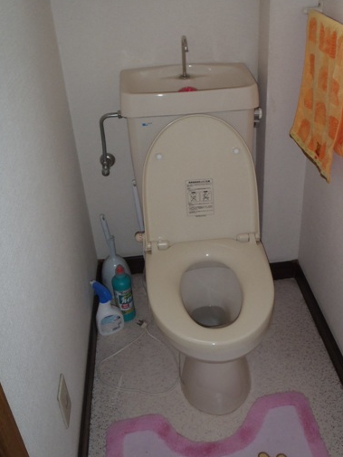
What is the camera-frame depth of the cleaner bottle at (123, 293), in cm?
177.5
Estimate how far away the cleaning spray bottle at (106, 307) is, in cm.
172.5
